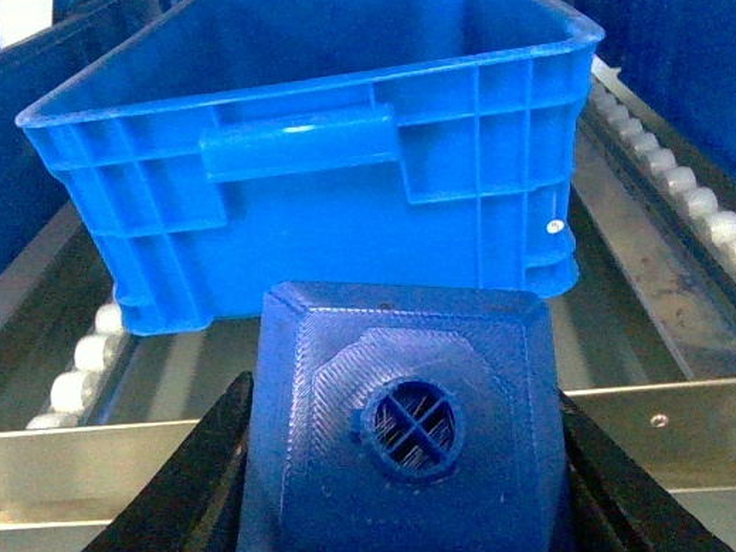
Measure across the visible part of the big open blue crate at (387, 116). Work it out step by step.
Actual size ≈ 29.5 cm
Endpoints: (35, 150), (586, 98)
Size in the image = √((586 − 35)² + (150 − 98)²) = 553 px
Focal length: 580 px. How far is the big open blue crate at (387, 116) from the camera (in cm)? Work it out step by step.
Depth = focal length × actual size / size in the image = 580 × 29.5 / 553 = 30.9 cm
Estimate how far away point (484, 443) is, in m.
0.070
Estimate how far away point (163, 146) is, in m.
0.307
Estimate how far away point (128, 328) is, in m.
0.394
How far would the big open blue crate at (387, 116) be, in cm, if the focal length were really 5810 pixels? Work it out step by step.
Depth = focal length × actual size / size in the image = 5810 × 29.5 / 553 = 309.9 cm
